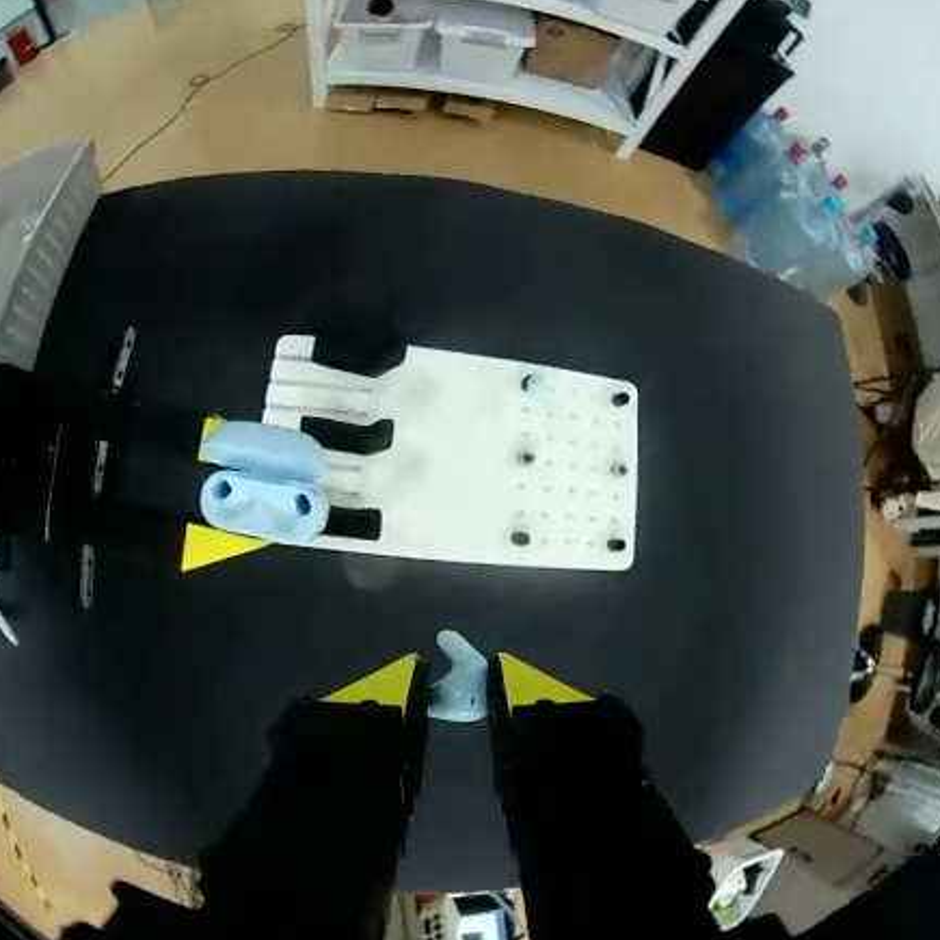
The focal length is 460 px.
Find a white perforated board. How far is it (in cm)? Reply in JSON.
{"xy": [500, 472], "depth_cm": 34.0}
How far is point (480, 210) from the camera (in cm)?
36.6
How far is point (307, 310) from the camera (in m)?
0.329
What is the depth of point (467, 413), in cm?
34.0
